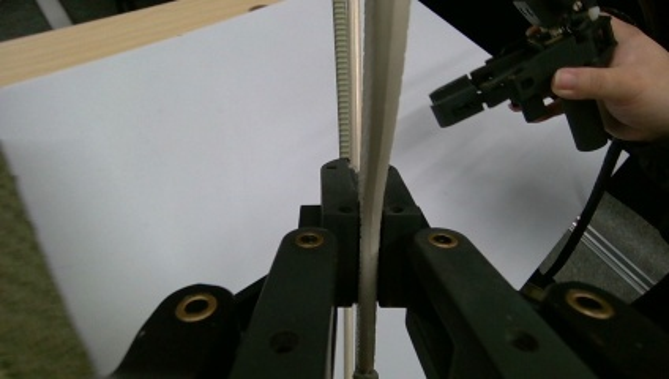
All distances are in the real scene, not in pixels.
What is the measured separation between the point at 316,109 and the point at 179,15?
0.242m

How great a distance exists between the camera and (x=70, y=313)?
25.8 cm

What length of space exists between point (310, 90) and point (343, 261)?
37.5 cm

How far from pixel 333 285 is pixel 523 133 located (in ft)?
1.603

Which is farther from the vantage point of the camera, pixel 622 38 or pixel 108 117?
pixel 108 117

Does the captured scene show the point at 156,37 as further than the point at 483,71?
Yes

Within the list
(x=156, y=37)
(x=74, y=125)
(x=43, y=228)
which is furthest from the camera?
(x=156, y=37)

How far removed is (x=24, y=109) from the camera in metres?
0.341

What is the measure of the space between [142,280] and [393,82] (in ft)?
0.971

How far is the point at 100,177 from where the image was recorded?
0.319m

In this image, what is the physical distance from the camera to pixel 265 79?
42.5 centimetres

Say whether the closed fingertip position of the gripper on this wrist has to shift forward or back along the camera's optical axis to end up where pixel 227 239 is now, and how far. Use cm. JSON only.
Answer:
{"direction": "forward", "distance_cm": 20.4}

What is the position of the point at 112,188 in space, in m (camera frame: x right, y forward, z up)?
(-0.206, 0.315, 0.001)

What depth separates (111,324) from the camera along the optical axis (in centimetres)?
25.9

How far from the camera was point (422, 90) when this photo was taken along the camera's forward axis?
47.1 cm

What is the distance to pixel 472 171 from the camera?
0.413 meters

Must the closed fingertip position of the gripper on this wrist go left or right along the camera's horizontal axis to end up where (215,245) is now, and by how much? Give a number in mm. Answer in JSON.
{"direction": "left", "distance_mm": 112}

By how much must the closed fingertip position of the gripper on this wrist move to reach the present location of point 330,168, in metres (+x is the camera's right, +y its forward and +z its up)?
(-0.006, 0.012, 0.003)

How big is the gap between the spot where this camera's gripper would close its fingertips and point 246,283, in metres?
0.221

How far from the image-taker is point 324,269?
0.219 feet

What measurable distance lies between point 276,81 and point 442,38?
0.964ft

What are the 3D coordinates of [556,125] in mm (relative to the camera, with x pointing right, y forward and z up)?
(319, 489, 92)

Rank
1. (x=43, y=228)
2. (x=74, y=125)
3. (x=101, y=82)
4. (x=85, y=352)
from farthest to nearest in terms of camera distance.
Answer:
(x=101, y=82)
(x=74, y=125)
(x=43, y=228)
(x=85, y=352)

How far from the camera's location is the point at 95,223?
0.296m

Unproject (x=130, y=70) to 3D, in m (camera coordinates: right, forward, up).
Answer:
(-0.236, 0.393, 0.138)

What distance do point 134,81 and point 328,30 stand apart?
27.0 cm

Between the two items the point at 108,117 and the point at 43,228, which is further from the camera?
the point at 108,117
